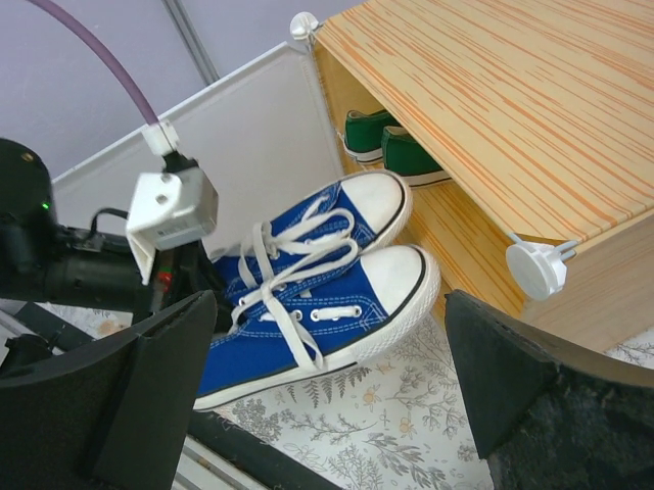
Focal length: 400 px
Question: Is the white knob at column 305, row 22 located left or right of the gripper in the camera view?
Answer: Left.

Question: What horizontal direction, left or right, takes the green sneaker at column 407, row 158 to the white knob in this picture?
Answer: Left.

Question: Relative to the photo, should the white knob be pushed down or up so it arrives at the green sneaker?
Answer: Down.

